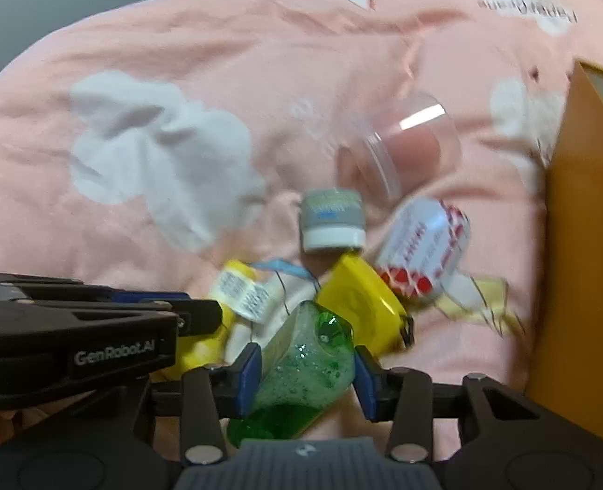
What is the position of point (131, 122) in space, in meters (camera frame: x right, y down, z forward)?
(-0.111, -0.082, 0.202)

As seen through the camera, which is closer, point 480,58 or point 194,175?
point 194,175

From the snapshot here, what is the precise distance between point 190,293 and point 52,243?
89mm

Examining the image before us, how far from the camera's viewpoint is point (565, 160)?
0.633 feet

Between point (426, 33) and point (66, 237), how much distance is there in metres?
0.37

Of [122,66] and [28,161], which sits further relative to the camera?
[122,66]

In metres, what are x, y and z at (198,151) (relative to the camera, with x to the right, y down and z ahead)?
(-0.065, -0.060, 0.212)

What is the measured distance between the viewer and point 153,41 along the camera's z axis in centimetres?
22.2

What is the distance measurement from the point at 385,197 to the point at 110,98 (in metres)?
0.19

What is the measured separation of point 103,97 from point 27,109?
2.20 inches

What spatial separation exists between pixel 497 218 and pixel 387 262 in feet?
0.25

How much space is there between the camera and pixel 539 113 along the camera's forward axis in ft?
0.78

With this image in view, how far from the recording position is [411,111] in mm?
206

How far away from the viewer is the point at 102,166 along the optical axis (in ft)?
0.61

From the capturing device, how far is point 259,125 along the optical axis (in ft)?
0.73

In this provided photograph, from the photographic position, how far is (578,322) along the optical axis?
11.7 centimetres

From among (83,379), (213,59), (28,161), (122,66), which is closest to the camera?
(83,379)

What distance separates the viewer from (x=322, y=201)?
0.21 meters

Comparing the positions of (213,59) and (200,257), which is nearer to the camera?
(200,257)

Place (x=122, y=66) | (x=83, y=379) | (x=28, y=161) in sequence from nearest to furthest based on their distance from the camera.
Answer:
1. (x=83, y=379)
2. (x=28, y=161)
3. (x=122, y=66)

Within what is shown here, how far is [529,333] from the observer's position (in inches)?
6.15

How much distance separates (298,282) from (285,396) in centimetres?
10.1

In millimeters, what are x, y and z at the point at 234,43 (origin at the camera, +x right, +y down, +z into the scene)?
(-55, -165, 249)
